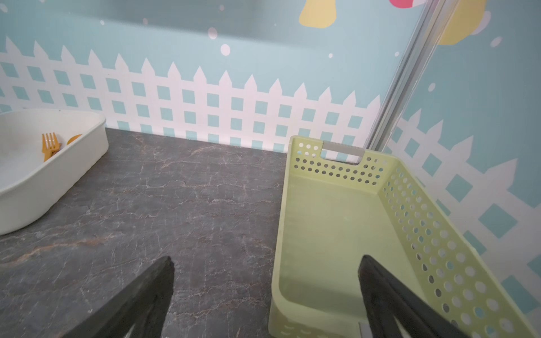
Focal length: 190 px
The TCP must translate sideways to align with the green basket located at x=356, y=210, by 6.6 inches to the right.
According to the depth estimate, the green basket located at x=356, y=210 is 13.6 inches from the camera.
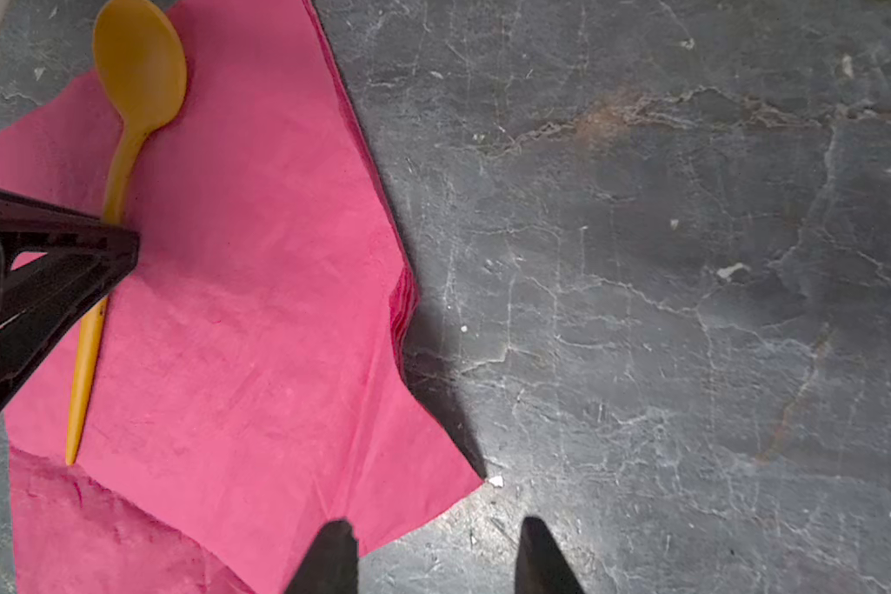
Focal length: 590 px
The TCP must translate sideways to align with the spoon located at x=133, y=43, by 4.1 inches to the left.
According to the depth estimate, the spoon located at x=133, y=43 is 8.3 inches from the camera.
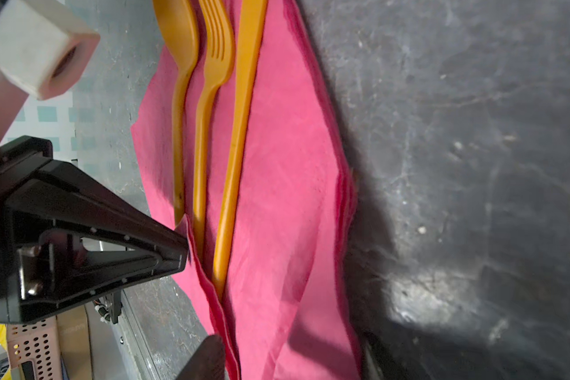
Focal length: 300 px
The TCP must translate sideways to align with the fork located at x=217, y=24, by 1.2 inches to the left.
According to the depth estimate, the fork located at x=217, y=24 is 5.2 inches from the camera.
